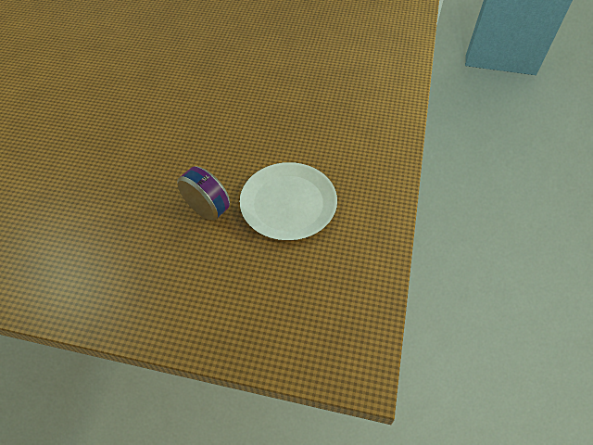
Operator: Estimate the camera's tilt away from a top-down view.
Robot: roughly 35°
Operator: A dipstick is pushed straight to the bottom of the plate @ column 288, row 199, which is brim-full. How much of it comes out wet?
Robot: roughly 0.3 inches
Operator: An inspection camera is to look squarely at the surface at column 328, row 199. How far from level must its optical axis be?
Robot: roughly 66°
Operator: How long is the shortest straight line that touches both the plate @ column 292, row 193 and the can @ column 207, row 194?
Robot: roughly 0.8 inches
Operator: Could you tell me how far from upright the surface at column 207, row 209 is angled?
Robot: roughly 1°
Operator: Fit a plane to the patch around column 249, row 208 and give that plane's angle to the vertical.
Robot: roughly 66°
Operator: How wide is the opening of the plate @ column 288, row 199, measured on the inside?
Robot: roughly 5.9 inches
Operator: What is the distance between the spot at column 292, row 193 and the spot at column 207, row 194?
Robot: roughly 6.1 inches
